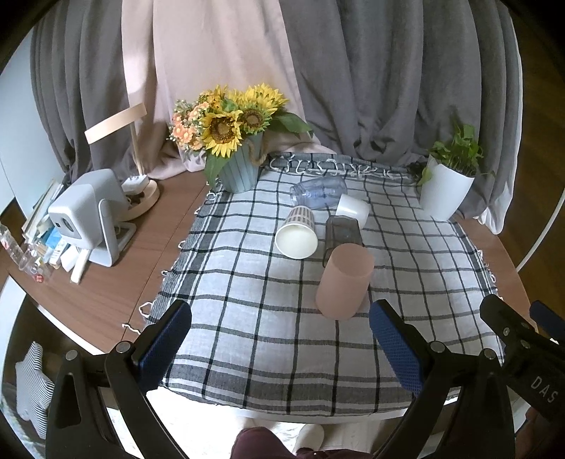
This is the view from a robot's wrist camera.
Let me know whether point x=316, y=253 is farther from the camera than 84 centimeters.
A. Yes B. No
B
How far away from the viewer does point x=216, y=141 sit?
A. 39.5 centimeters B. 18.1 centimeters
A
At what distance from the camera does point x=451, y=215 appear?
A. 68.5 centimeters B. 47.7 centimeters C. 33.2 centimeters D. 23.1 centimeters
B
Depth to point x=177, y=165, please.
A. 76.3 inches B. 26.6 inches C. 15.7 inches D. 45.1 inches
B
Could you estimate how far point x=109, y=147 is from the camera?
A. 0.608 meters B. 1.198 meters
A
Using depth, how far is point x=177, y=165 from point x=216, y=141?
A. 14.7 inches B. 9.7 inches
A
